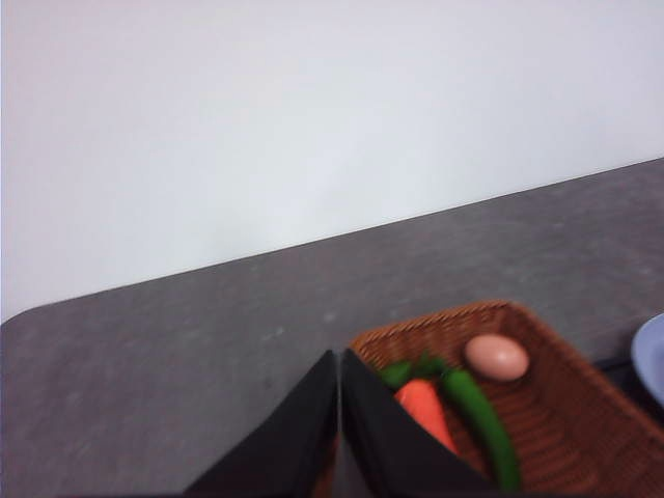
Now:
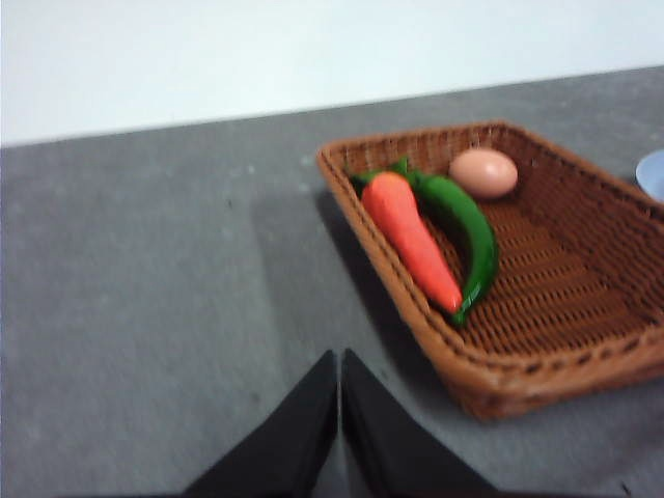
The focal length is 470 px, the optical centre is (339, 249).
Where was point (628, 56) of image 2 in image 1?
[615, 158]
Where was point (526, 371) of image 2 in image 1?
out of view
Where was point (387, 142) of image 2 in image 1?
[408, 329]
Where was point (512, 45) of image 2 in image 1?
[505, 162]
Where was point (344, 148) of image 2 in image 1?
[371, 339]
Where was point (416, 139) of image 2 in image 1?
[433, 322]
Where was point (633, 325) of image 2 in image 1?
out of view
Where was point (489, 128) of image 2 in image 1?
[497, 307]
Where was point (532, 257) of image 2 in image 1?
[549, 463]
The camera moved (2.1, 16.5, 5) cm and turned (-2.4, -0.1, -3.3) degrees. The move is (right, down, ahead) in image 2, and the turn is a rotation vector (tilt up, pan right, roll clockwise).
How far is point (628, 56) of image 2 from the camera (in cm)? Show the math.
Same point in image 1: (615, 158)
Lens distortion: small
Without the rotation = (615, 158) rotated by (2.4, 0.1, 3.3) degrees = (624, 154)
Parallax in y = 154 − 56 = 98 px
Pixels from centre = 154 − 249 = -95 px
Depth = (focal length × move down − pixels from centre × move ahead) / parallax = (470 × 16.5 − (-95) × 5) / 98 = (7755 − (-475)) / 98 = 8230 / 98 = 84.0 cm
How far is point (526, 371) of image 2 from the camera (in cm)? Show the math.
Same point in image 1: out of view, so can't triangulate
Depth by eye ≈ 19.1 cm
